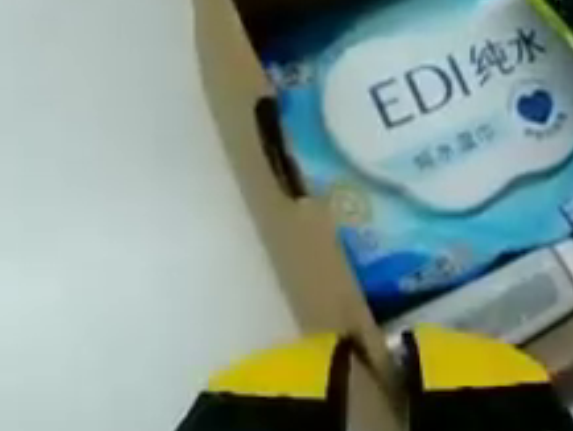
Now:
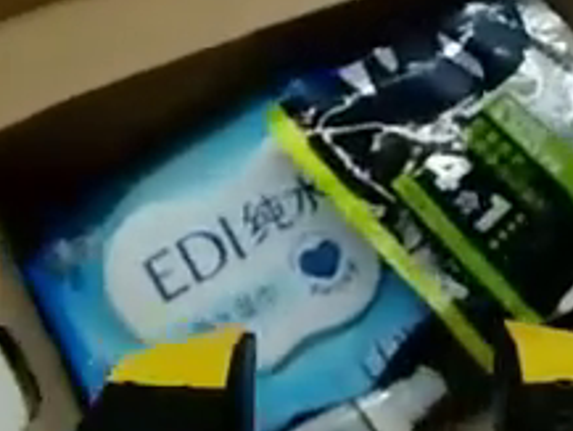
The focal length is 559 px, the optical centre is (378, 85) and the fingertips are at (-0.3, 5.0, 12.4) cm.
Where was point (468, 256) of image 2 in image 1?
out of view
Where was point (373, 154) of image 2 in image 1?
out of view
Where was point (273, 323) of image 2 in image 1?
[488, 160]
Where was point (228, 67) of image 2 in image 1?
out of view
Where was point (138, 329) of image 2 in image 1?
[355, 156]
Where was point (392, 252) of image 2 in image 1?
out of view
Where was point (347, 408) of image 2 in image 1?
[547, 252]
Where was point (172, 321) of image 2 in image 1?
[393, 151]
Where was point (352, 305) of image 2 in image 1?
[559, 152]
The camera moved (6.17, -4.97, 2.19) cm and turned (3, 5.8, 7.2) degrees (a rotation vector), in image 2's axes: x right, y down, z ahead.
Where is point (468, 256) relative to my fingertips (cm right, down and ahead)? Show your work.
Same point in image 1: out of view, so can't triangulate
Estimated depth ~ 18.2 cm
Right of the camera ~ 3.1 cm
Down from the camera ~ 5.8 cm
Offset = (right, down, depth) - fingertips = (3.1, 5.8, 18.2) - (-0.3, 5.0, 12.4) = (3.4, 0.8, 5.8) cm
Between the fingers? no
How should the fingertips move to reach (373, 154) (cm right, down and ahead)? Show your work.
Same point in image 1: out of view, so can't triangulate
Estimated depth ~ 19.7 cm
Right of the camera = (x - centre x) * depth / focal length = (373 - 378) * 19.7 / 559 = -0.2 cm
Down from the camera = (y - centre y) * depth / focal length = (154 - 85) * 19.7 / 559 = 2.4 cm
Offset = (right, down, depth) - fingertips = (-0.2, 2.4, 19.7) - (-0.3, 5.0, 12.4) = (0.1, -2.6, 7.3) cm
Between the fingers? no
